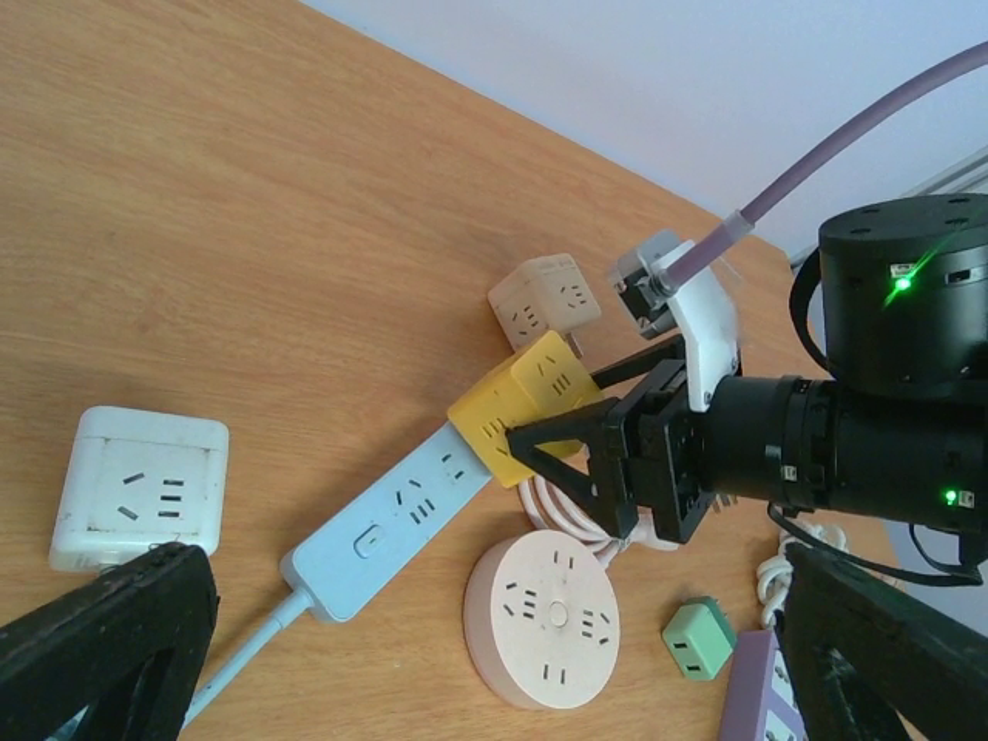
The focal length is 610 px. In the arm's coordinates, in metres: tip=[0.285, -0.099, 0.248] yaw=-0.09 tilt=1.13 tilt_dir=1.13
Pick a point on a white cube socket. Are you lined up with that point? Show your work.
White cube socket: pixel (145, 479)
Going straight down, the gripper lands at: (173, 676)
Gap right in the picture ≈ -0.039 m
Gap up in the picture ≈ 0.064 m
Picture right, in the arm's axes = (cos(yaw), sin(yaw)) = (cos(-0.09), sin(-0.09)) = (0.996, -0.090)
Picture up, in the arm's axes = (-sin(yaw), cos(yaw)) = (0.090, 0.996)
Move = gap right × picture right + gap up × picture up = -0.039 × (0.996, -0.090) + 0.064 × (0.090, 0.996) = (-0.033, 0.067) m
Target = tip + move = (0.285, -0.099) + (-0.033, 0.067) = (0.252, -0.032) m
Distance to move = √((-0.033)² + 0.067²) = 0.075 m
Lined up (within 0.02 m)? 0.075 ≥ 0.02, so no
